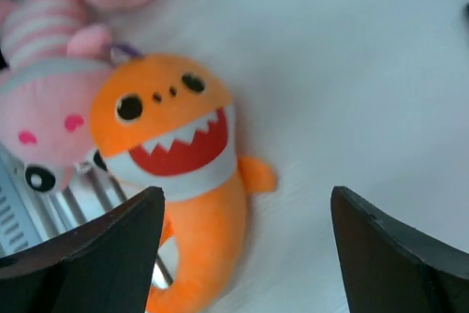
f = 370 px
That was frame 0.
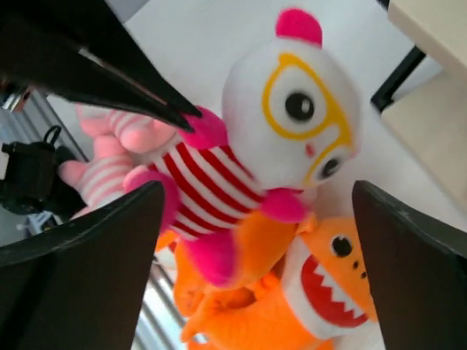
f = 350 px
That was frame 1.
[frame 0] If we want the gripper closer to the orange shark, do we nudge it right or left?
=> left
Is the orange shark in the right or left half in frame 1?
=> right
